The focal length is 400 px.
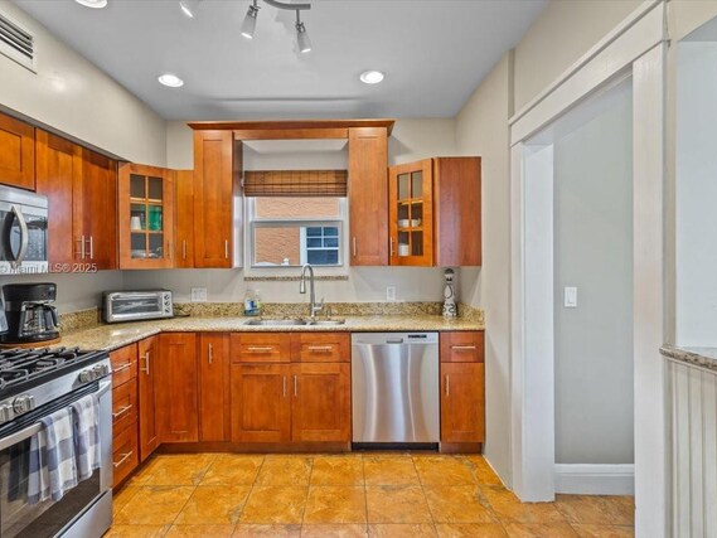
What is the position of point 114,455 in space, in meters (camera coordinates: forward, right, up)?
(2.29, -1.43, -1.09)

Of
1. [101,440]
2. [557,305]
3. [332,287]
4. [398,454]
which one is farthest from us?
[332,287]

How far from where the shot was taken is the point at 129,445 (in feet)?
8.05

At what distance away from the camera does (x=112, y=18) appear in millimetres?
2048

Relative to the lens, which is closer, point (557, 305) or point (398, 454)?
point (557, 305)

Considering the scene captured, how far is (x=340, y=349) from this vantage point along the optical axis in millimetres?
2927

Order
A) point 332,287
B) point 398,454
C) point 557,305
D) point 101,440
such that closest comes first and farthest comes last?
point 101,440, point 557,305, point 398,454, point 332,287

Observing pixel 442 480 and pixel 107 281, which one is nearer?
pixel 442 480

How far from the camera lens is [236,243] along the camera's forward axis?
10.9 feet

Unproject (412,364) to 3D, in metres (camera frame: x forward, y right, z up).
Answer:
(2.91, 0.38, -0.69)

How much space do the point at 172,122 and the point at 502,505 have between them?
3.82 metres

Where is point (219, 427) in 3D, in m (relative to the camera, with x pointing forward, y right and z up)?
(2.89, -1.01, -1.15)

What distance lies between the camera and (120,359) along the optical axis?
2.37 m

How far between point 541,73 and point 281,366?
242 cm

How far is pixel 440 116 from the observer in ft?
11.7

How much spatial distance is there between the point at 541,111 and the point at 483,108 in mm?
875

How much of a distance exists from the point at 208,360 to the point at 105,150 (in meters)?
1.63

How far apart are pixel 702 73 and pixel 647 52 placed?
19cm

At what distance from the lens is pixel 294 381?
9.56ft

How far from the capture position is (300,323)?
3428mm

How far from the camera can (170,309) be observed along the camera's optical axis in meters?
3.33

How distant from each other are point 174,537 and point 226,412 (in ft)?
3.11

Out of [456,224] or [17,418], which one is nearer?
[17,418]
